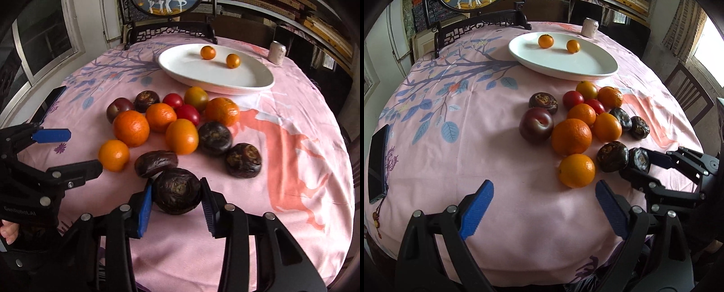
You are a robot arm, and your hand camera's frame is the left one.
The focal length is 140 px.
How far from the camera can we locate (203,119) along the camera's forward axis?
0.588 feet

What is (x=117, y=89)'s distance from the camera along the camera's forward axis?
0.247 m

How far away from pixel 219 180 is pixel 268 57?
53.3 centimetres

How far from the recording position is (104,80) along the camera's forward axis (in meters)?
0.279

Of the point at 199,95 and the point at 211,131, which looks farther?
the point at 199,95

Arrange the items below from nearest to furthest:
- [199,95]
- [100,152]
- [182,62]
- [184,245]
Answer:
[184,245]
[100,152]
[199,95]
[182,62]

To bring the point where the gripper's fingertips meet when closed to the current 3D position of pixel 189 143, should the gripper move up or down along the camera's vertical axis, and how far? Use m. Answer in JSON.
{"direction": "up", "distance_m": 0.040}

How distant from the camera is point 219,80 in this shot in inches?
9.40

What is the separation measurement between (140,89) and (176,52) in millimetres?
158

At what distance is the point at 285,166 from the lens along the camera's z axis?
0.455 ft

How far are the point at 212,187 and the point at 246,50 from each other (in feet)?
1.837

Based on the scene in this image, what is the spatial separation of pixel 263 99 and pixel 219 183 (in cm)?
19.1

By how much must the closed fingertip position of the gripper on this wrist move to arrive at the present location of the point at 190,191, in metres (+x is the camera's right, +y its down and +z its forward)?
(0.008, -0.001, -0.025)

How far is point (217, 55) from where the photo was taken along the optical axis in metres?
0.310

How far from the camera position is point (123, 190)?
0.132 m

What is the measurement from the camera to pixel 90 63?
14.94 inches

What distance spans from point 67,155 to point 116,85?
0.593 feet

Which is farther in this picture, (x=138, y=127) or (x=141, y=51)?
(x=141, y=51)

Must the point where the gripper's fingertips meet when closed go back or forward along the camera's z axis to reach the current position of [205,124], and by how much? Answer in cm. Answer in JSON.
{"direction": "forward", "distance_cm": 2.5}

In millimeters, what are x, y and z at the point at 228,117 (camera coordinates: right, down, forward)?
(60, -35, 153)

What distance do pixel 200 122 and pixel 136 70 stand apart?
234 mm

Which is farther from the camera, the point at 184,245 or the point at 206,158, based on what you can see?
the point at 206,158

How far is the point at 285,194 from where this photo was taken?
0.393ft

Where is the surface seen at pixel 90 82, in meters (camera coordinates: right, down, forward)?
(-0.237, -0.176, 0.290)

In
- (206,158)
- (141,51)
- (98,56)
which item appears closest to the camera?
(206,158)

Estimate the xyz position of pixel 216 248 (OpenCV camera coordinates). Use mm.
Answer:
(33, 88, 93)

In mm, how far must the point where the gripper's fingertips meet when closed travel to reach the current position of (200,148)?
53
